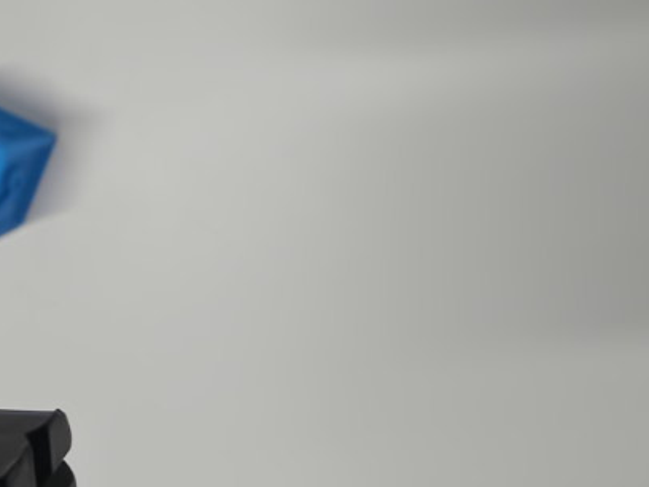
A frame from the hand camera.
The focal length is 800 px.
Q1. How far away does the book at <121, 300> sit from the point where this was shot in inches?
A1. Not in view.

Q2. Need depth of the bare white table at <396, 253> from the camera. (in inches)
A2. 16.4

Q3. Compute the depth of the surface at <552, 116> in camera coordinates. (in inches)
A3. 15.3

